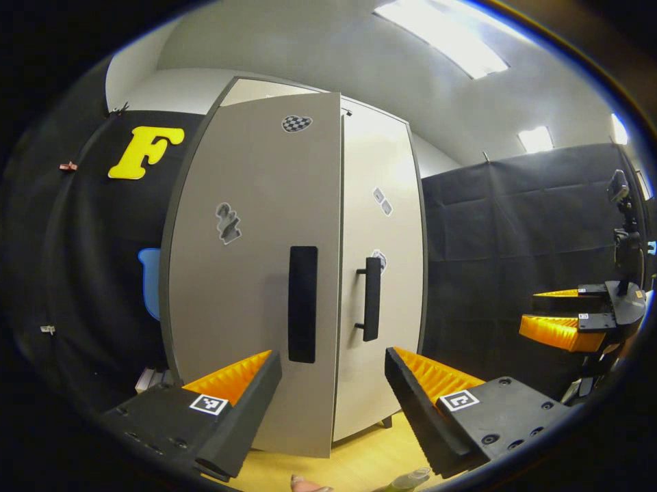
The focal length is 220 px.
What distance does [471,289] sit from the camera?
965 millimetres

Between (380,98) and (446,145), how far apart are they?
3.147ft

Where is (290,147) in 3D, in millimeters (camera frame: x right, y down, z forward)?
(-53, -154, 272)

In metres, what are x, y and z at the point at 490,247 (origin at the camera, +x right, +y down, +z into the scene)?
(0.842, 0.003, 0.916)

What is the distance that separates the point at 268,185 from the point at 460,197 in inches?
47.29

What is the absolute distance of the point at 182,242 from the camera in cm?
26.9

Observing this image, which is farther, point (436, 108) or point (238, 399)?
point (436, 108)

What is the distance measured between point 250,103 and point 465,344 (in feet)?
4.611

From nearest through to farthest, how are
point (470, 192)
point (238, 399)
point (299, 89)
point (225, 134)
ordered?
point (238, 399), point (225, 134), point (299, 89), point (470, 192)

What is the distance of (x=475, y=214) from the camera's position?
1006 mm

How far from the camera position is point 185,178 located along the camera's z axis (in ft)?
0.941

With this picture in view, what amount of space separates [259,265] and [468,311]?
114.7cm

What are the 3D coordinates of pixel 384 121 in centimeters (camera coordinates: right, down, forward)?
(15.9, -40.5, 52.0)

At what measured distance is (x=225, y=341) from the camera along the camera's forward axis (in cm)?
24.2

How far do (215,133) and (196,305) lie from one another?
12.64 inches

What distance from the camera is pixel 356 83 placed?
4.854 feet

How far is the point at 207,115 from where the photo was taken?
31.8 cm

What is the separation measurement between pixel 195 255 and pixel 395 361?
278mm

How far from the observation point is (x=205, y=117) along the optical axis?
0.316 metres

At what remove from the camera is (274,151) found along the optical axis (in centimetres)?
27.4

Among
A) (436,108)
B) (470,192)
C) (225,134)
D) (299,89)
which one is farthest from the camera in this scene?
(436,108)

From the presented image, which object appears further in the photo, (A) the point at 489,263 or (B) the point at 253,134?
(A) the point at 489,263
